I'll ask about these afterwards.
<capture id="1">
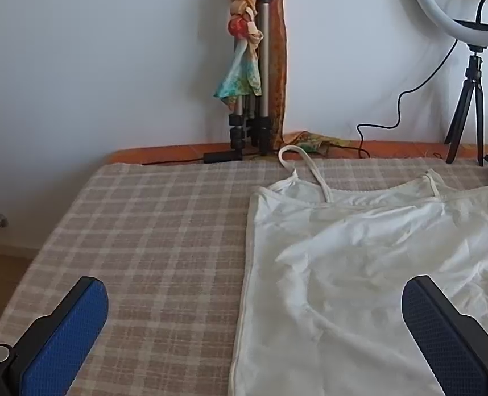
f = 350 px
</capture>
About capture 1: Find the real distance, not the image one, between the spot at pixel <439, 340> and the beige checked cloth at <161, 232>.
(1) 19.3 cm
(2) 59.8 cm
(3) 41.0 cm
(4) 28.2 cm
3
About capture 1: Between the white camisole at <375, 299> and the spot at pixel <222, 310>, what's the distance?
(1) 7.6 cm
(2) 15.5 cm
2
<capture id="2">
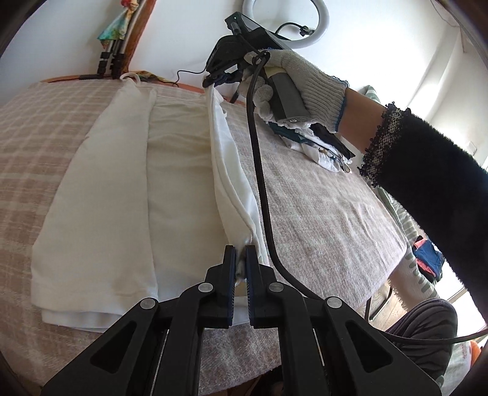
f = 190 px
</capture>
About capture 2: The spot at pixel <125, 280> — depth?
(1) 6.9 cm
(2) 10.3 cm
2
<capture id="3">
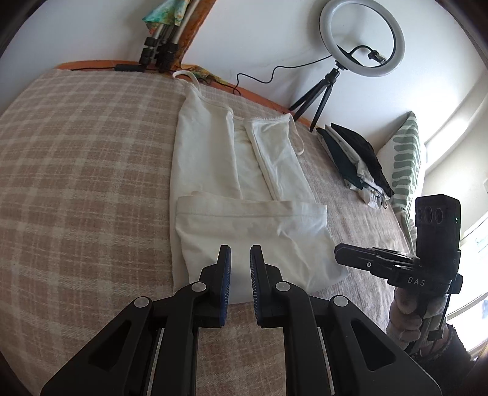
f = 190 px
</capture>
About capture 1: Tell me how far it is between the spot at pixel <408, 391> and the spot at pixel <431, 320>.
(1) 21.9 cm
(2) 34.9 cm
1
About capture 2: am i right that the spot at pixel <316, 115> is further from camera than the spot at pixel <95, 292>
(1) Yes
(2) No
1
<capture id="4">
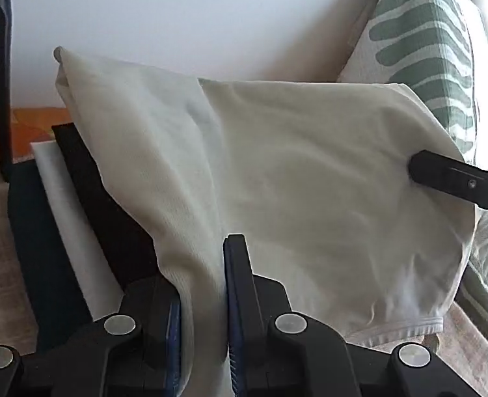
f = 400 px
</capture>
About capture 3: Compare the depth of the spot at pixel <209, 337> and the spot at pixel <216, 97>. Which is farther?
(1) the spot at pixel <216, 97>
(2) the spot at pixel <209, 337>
1
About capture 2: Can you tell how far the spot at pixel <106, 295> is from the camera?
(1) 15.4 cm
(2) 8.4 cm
2
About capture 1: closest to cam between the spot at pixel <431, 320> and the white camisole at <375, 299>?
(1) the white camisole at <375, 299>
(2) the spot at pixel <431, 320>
2
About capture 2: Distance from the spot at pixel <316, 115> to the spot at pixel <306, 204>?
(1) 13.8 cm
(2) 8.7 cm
1
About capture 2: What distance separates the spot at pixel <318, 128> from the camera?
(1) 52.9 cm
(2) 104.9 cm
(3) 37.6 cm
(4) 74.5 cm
3
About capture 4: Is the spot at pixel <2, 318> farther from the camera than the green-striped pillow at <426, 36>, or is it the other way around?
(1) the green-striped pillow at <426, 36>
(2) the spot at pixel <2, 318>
1
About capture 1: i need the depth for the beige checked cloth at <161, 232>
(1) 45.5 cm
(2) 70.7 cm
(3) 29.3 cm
1
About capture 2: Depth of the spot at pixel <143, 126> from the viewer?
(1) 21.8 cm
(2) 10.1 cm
1
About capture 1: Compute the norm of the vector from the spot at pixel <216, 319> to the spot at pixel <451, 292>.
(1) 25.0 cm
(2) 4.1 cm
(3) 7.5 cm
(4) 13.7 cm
1
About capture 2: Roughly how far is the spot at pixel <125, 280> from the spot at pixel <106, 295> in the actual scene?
2.0 cm
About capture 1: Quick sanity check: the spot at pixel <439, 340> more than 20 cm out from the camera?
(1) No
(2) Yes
1
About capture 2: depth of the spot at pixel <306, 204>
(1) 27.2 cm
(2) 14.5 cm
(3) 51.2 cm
1
